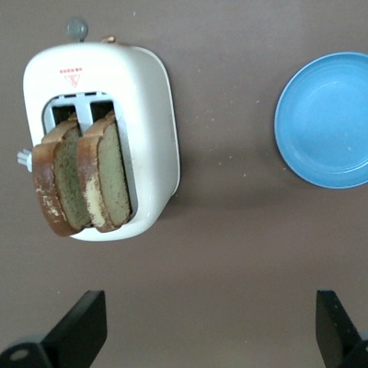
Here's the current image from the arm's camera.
teleop check: sideways distance from claw to the white toaster located at (144, 122)? Give it in centimetres.
Answer:
left: 8.8
Is it an upward or downward move in the gripper's image to point at the white toaster located at (144, 122)?
Answer:
up
To reach the blue plate located at (342, 118), how far do I go left or right, up or down, forward or back? Give it in centimetres.
Answer:
right: 17.1, then up: 9.5, then forward: 37.8
How far forward of the tool tip is the white toaster located at (144, 122), along the tool axis? Give it in centimetres.
Answer:
23.3
